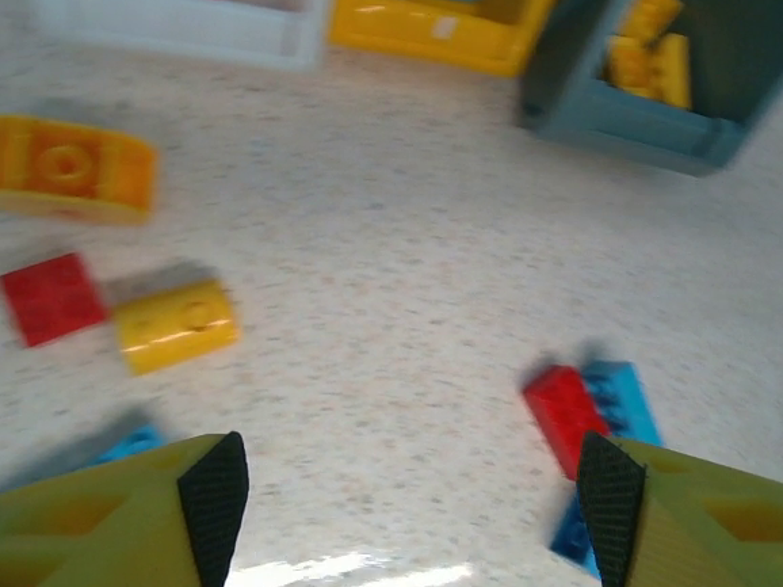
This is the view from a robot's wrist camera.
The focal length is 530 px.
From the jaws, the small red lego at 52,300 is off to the left as seen in the photo.
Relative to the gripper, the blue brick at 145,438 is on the left.
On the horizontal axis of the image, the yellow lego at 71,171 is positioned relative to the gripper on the left.
